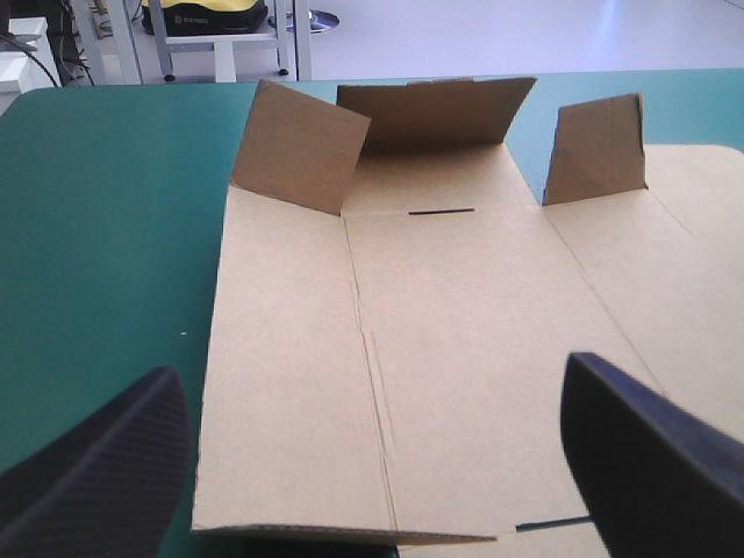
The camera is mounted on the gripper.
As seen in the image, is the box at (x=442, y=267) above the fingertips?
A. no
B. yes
B
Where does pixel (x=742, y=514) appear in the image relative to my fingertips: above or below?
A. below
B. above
A
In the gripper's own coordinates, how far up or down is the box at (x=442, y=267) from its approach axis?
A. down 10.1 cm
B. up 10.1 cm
A
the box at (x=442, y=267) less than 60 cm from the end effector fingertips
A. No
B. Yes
B
